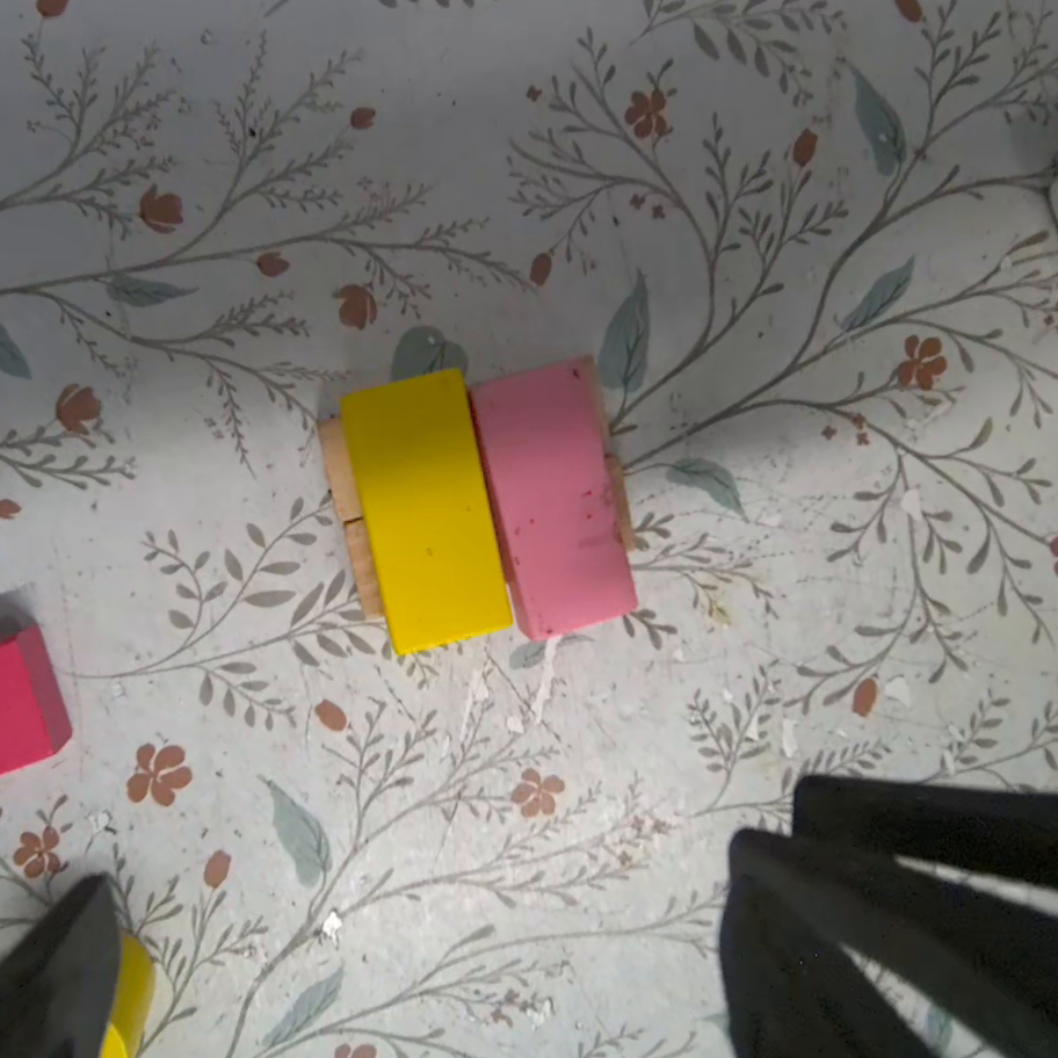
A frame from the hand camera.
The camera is 0.21 metres above the work surface.
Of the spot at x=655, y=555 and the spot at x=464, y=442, the spot at x=464, y=442 is higher.
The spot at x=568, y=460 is 0.03 metres above the work surface.
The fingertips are 0.12 metres off the work surface.
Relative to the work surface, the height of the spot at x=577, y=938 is 0.00 metres.
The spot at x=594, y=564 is 0.03 metres above the work surface.
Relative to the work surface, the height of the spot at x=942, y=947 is 0.13 metres.
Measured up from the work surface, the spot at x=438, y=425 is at 0.03 metres.
